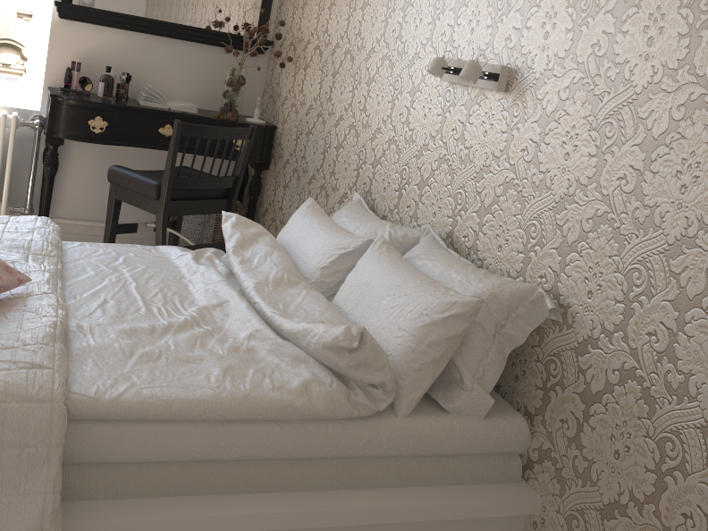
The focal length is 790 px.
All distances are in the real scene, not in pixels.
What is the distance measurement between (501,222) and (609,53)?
545 mm

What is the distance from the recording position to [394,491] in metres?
1.85

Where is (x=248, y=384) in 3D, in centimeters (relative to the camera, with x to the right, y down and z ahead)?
(-23, 25, 172)

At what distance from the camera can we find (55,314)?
174 centimetres

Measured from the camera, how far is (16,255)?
2083mm

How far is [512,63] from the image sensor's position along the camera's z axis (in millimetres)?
2148

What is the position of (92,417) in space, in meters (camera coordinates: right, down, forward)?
(-0.51, 0.29, 1.55)

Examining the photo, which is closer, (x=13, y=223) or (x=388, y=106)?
(x=13, y=223)

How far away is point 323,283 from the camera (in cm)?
240

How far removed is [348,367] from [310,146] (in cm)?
190

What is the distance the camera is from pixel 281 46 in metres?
4.00

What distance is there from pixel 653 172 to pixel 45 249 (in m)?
1.58

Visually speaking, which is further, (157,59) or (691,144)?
(157,59)

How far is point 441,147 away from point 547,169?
539 millimetres

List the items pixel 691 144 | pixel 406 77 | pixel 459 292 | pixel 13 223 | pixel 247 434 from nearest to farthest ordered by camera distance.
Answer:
pixel 691 144 → pixel 247 434 → pixel 459 292 → pixel 13 223 → pixel 406 77

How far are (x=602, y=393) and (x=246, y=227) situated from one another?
4.27ft

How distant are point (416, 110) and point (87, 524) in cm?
166

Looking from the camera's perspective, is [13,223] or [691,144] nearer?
[691,144]

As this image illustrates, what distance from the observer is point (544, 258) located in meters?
1.99

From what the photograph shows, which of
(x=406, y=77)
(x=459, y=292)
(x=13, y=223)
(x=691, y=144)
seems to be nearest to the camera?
(x=691, y=144)

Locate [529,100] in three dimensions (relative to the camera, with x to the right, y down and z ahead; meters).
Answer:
(0.46, -0.44, 2.07)

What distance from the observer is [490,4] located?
2.26 m

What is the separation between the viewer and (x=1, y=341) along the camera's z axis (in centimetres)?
158
